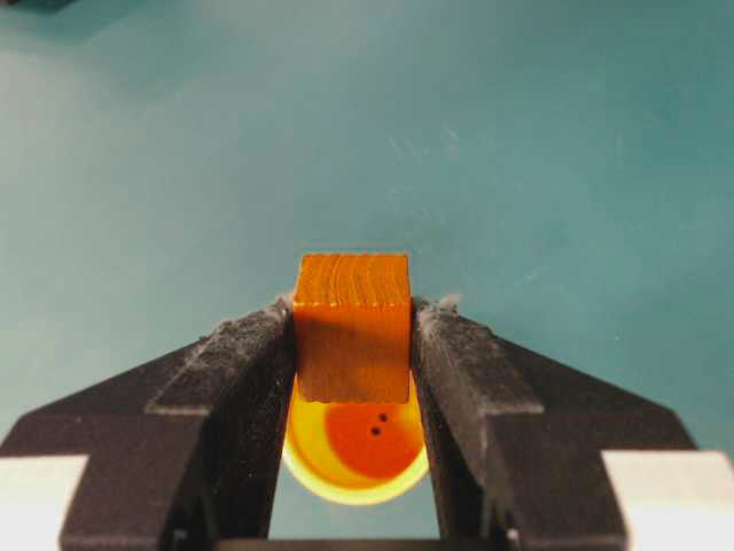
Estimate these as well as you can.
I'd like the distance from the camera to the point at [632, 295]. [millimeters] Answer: Approximately 307 mm.
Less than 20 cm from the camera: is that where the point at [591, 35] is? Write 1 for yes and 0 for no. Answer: 0
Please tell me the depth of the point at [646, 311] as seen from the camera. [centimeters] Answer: Approximately 30.4 cm.
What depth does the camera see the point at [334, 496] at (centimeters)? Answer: Approximately 24.0 cm.
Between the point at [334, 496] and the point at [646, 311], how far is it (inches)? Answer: Approximately 6.0 in.
